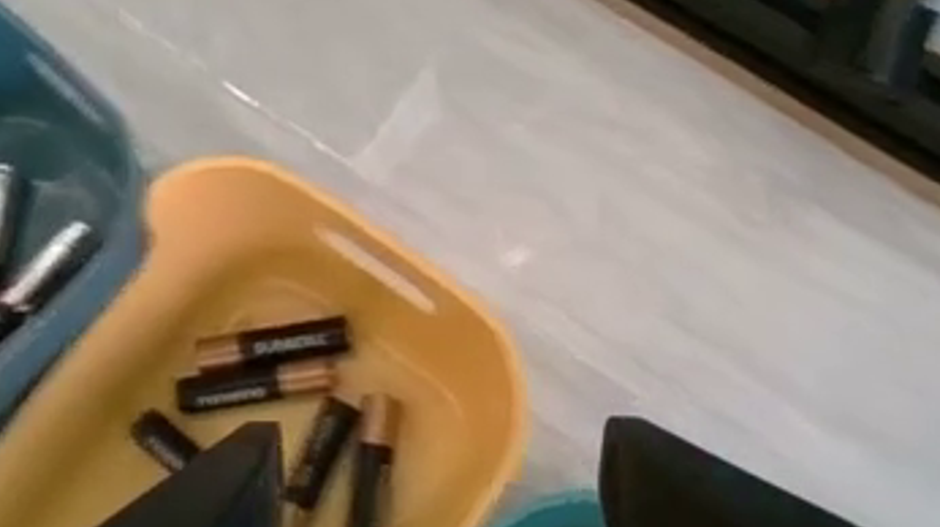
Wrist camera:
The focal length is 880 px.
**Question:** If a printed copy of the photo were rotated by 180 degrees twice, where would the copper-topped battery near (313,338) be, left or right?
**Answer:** left

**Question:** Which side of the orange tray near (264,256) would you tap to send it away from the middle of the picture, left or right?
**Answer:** right

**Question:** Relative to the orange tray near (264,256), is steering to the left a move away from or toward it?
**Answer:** toward

